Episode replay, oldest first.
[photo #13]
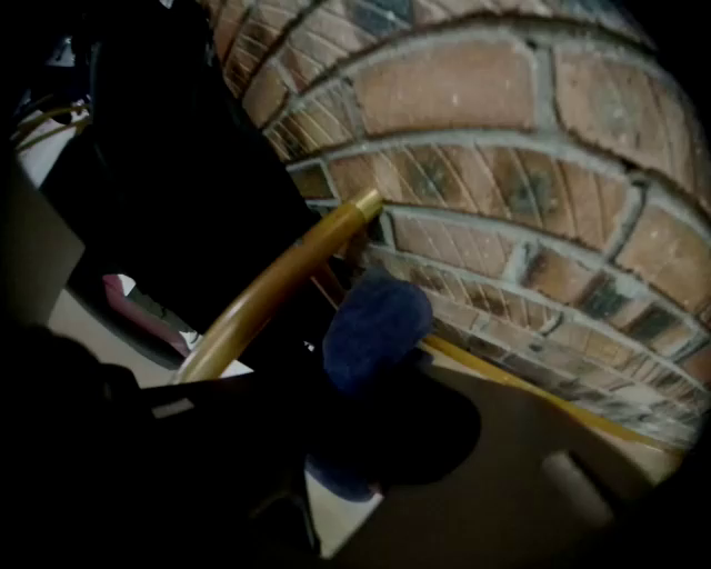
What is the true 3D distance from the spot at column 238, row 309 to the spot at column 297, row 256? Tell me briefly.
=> The distance is about 4.6 cm.
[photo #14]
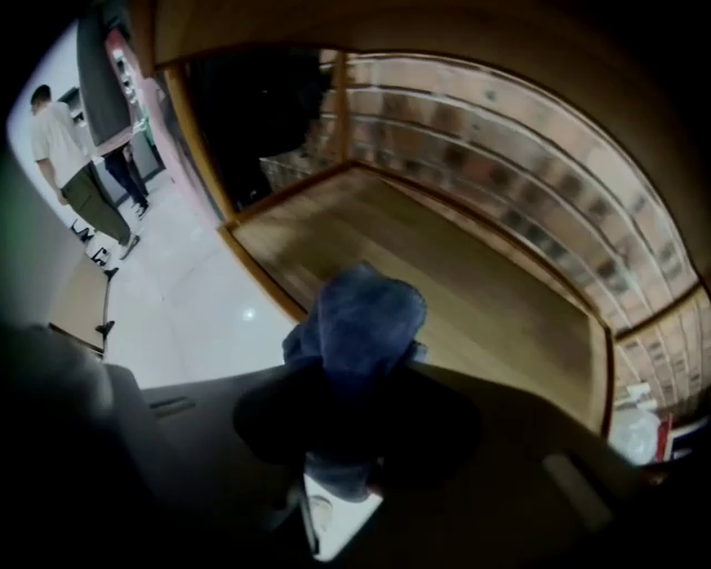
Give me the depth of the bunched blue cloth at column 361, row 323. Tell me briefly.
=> I'd say 8.7 cm.
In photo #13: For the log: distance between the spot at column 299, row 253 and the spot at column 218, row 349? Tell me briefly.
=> Best guess: 7.5 cm.
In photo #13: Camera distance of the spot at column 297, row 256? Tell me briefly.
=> 9.4 cm or so.
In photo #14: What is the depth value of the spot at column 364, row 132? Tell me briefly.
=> The camera is 29.3 cm from the spot at column 364, row 132.
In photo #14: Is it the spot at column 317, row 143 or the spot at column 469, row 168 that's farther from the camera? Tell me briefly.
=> Farther: the spot at column 317, row 143
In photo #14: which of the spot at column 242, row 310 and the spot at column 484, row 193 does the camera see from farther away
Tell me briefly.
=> Looks like the spot at column 242, row 310.
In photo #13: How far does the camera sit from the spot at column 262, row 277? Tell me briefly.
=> The camera is 9.1 cm from the spot at column 262, row 277.
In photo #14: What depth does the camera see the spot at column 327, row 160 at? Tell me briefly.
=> 40.7 cm, roughly.
